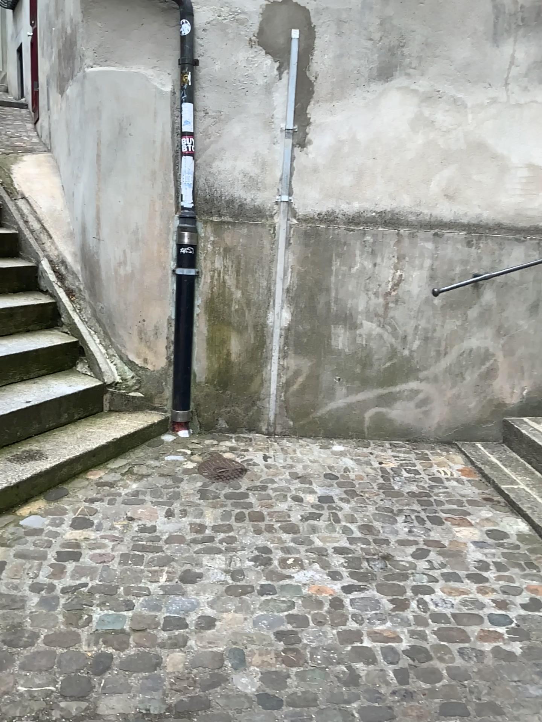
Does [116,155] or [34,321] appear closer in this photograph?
[116,155]

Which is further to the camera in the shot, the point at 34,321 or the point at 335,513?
the point at 34,321

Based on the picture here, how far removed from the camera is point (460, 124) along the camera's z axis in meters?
3.52

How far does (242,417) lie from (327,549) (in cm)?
124

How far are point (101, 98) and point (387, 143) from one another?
5.43 feet

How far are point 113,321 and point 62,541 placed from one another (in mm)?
1563

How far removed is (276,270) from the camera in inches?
140

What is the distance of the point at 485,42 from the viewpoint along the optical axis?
3.44 meters

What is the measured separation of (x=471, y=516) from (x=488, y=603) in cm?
64

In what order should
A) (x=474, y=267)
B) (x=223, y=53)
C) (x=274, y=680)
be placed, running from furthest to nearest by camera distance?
(x=474, y=267) > (x=223, y=53) > (x=274, y=680)

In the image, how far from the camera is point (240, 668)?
6.39 feet

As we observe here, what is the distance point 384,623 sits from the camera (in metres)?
2.17

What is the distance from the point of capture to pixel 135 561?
241 cm

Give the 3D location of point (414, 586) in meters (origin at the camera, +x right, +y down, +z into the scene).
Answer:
(0.57, 0.92, 2.38)

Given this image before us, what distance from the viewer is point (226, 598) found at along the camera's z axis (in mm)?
2246

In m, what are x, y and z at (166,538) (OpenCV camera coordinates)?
(-0.44, 0.79, 2.56)

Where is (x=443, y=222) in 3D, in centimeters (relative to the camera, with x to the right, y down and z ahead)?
(103, -77, 357)

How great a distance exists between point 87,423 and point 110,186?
137 cm

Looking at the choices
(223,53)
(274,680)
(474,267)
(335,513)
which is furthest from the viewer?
(474,267)

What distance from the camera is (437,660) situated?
2.03 m

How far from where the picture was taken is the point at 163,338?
11.7ft

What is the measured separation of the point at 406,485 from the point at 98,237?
88.4 inches
